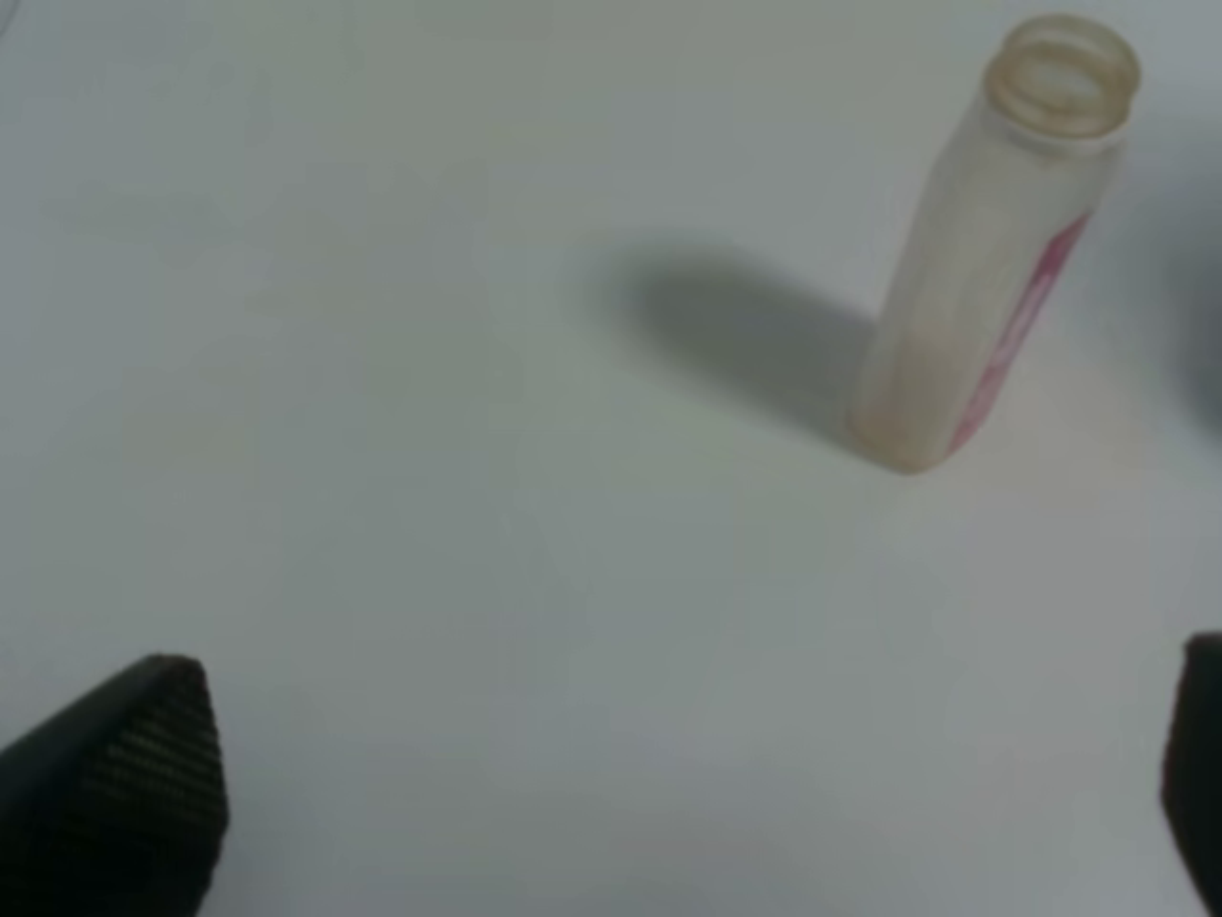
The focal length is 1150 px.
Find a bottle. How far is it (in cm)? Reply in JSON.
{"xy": [1020, 176], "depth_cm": 30.4}
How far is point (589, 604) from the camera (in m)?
0.37
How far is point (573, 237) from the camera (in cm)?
47.2
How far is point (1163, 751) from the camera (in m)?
0.35
